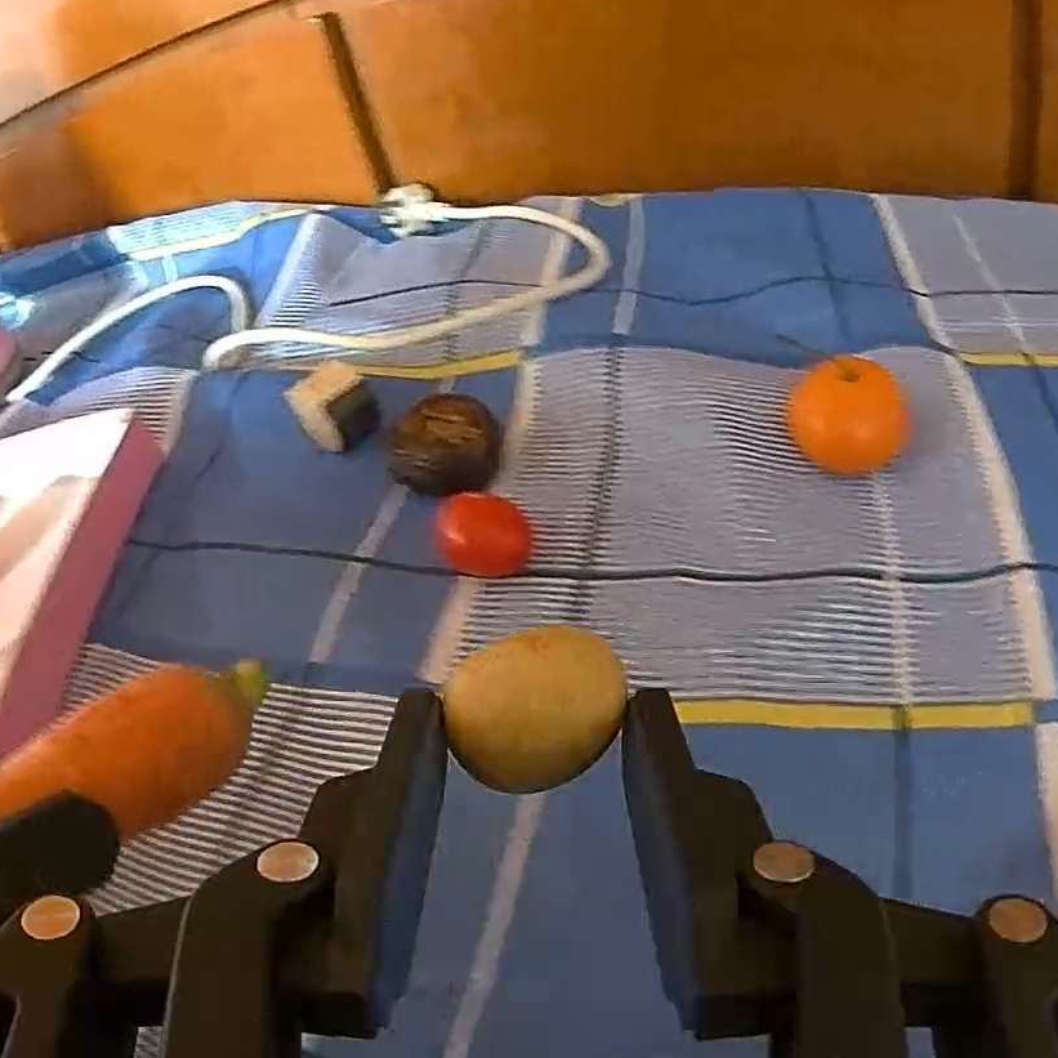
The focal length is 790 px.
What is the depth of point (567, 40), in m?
0.383
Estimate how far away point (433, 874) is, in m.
0.179
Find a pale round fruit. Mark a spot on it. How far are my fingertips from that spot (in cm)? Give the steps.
Where the fingertips would meet: at (538, 718), depth ≈ 12.9 cm
Pale round fruit: at (531, 706), depth ≈ 11.1 cm
Forward = object depth − fingertip depth = 11.1 − 12.9 = -1.8 cm
Right of the fingertips ≈ -0.1 cm
Down from the fingertips ≈ -0.7 cm
Total distance = √(forward² + right² + down²) = √((-1.8)² + (-0.1)² + (-0.7)²) = 1.9 cm
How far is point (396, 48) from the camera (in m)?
0.403
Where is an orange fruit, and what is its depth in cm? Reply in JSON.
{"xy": [846, 416], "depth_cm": 23.5}
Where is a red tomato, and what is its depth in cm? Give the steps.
Location: (481, 532)
Edges: (434, 534), (531, 534)
Size in the image = 531 − 434 = 97 px
Physical size ≈ 3.0 cm
Depth = focal length × physical size / size in the image = 790 × 3.0 / 97 = 24.4 cm
